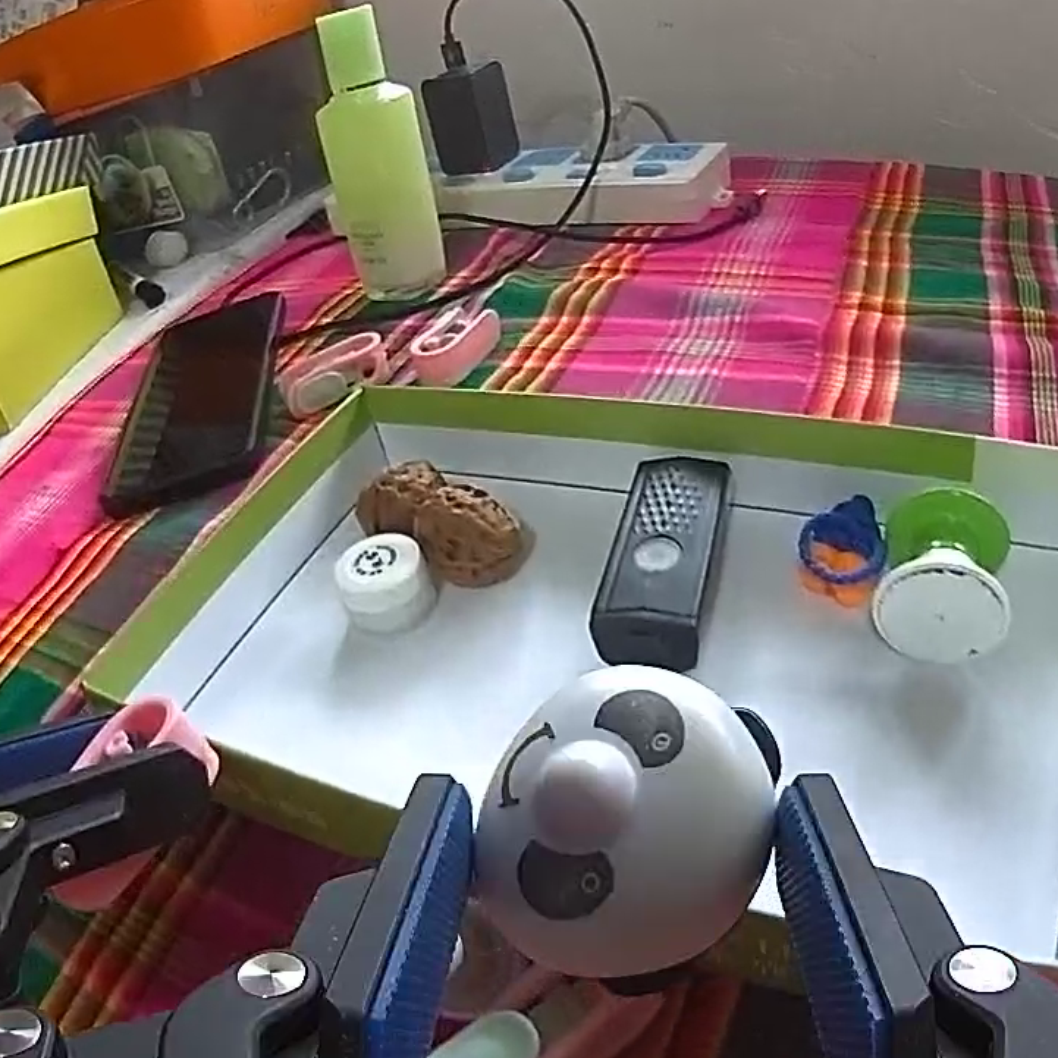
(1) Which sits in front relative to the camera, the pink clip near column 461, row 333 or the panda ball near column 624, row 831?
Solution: panda ball
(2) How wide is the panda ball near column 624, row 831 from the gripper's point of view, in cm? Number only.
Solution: 4
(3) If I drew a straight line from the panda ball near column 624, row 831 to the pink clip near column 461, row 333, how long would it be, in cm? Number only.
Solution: 29
